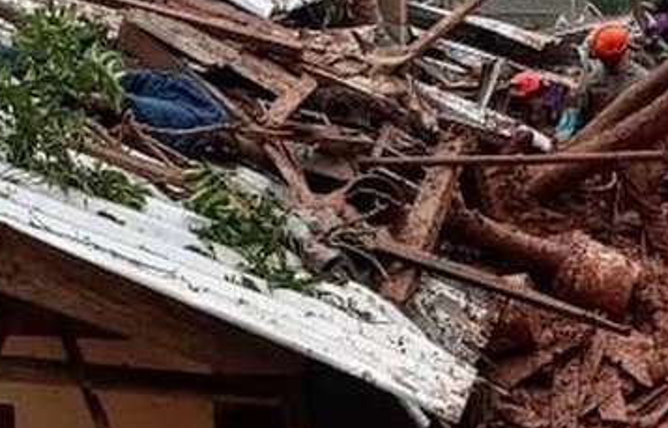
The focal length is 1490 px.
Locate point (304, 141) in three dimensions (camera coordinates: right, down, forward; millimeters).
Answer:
(-141, -347, 7151)

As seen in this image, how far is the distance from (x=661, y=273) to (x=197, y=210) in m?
3.50

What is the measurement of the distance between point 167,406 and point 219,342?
1.03 meters

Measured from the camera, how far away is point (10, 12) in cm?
657

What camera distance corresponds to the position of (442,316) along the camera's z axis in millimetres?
6297

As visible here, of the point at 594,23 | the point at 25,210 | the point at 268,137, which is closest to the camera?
the point at 25,210

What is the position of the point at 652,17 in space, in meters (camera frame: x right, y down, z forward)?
(3.20, -1.98, 14.88)

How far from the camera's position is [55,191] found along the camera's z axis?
213 inches

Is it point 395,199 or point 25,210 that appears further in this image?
point 395,199

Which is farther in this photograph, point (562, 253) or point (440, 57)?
point (440, 57)

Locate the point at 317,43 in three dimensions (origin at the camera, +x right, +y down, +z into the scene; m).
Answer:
(-0.10, -1.00, 8.87)

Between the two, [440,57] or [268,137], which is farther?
[440,57]

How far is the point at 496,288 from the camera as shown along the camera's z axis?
248 inches

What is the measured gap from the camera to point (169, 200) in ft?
19.4

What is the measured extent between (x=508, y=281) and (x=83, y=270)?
2.44 meters

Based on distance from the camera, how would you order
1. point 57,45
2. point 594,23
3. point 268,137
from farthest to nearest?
point 594,23
point 268,137
point 57,45

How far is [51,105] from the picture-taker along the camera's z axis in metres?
5.63

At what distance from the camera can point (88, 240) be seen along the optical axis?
479cm

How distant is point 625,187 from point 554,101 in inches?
82.6

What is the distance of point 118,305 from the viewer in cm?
494

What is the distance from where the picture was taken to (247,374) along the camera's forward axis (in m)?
5.18

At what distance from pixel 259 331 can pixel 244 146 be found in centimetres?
251

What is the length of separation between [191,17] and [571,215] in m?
3.46
